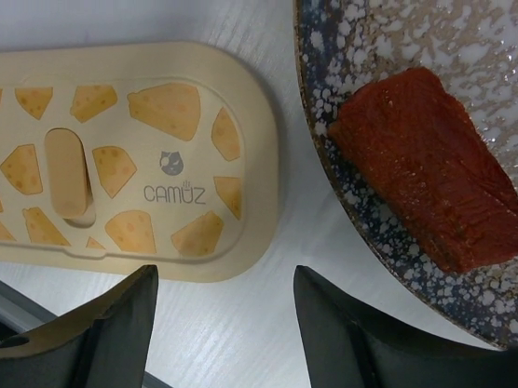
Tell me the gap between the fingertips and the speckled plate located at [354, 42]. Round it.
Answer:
approx. 4 in
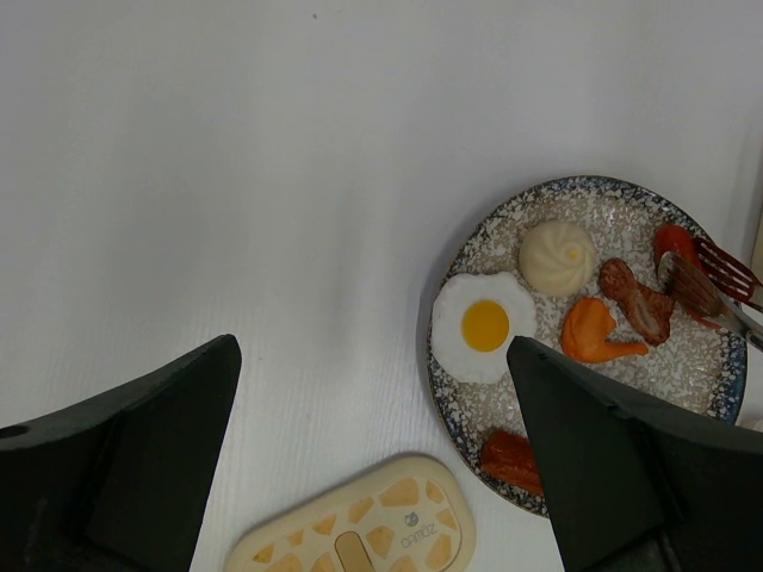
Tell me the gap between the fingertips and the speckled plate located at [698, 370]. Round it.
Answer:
approx. 14 in
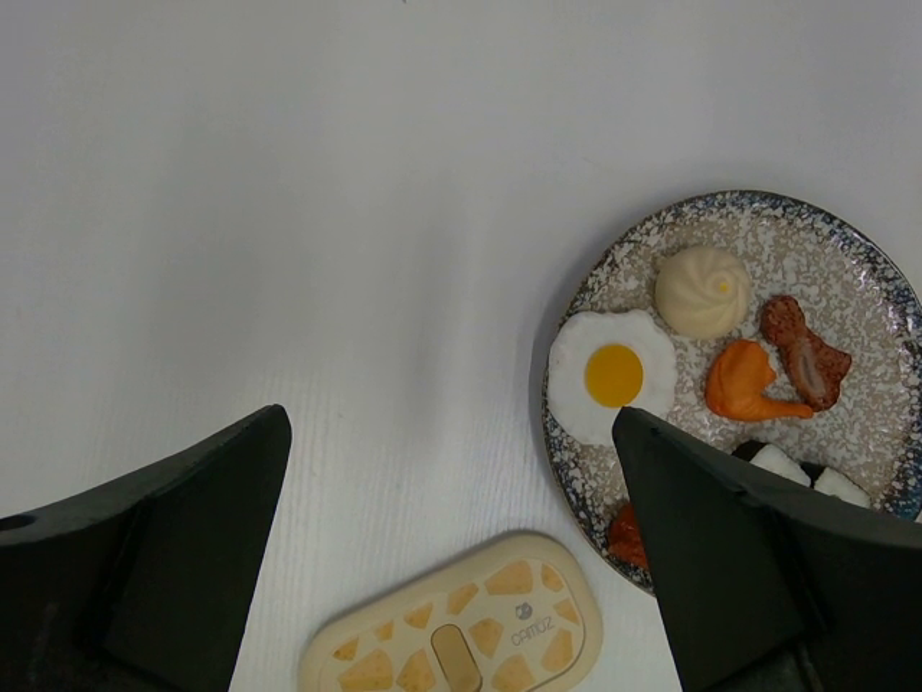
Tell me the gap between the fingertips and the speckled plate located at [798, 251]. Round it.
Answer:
approx. 13 in
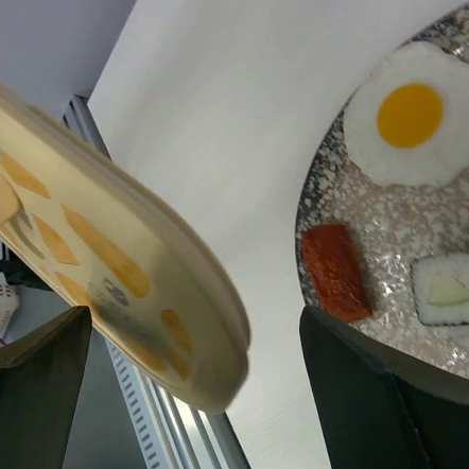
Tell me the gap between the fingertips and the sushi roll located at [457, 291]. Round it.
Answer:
approx. 7 in
